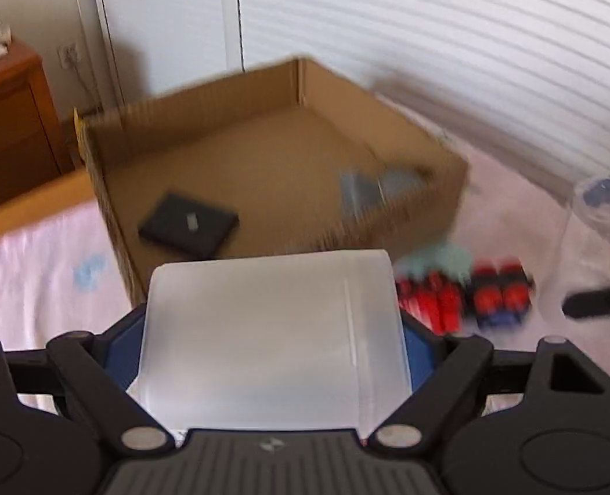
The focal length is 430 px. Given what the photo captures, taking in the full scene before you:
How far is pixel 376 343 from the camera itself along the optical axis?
0.122 metres

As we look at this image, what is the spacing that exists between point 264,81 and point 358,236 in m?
0.250

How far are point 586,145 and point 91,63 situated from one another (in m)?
1.515

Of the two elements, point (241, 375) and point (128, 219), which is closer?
point (241, 375)

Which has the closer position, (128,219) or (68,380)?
(68,380)

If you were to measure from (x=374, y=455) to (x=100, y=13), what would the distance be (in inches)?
60.99

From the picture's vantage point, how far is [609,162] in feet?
1.483

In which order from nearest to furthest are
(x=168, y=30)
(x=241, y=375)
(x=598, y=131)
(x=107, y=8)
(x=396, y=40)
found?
1. (x=241, y=375)
2. (x=598, y=131)
3. (x=396, y=40)
4. (x=168, y=30)
5. (x=107, y=8)

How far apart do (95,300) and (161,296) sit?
0.217m

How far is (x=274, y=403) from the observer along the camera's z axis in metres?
0.115

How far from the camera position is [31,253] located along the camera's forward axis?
33.7 centimetres

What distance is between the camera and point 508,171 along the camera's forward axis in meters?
0.418

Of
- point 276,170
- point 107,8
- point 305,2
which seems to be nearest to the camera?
point 276,170

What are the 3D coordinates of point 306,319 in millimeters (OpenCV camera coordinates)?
(0, 21, 126)

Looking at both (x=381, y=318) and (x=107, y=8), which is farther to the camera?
(x=107, y=8)

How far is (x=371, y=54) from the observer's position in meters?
0.619

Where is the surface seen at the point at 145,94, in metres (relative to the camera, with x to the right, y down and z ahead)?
(-0.515, -0.494, 1.277)

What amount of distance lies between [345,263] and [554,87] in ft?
1.593

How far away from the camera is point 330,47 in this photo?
663mm

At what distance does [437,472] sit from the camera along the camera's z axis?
5.7 centimetres

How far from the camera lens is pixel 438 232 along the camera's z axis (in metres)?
0.340

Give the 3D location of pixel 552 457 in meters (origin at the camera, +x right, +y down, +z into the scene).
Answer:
(0.039, 0.033, 0.054)

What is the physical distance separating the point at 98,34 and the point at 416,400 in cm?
157.7
